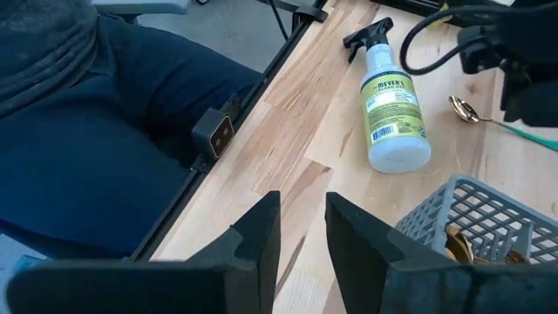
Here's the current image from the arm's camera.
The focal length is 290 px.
(1) Are the gripper fingertips closer than 70 cm to the green handle?
Solution: Yes.
